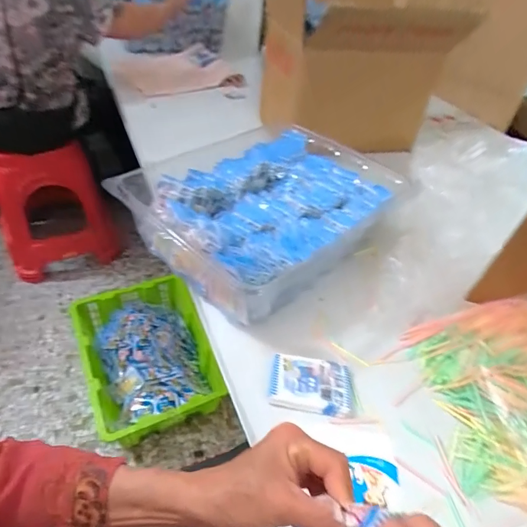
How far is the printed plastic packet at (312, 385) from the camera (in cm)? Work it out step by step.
Opposite edges: (270, 379), (355, 393)
Actual size ≈ 11.7 cm
Apparent size = sqrt((355 - 270)^2 + (393 - 379)^2) = 86 px
Focal length ≈ 390 px
Distance = focal length * actual size / apparent size = 390 * 11.7 / 86 = 53.1 cm
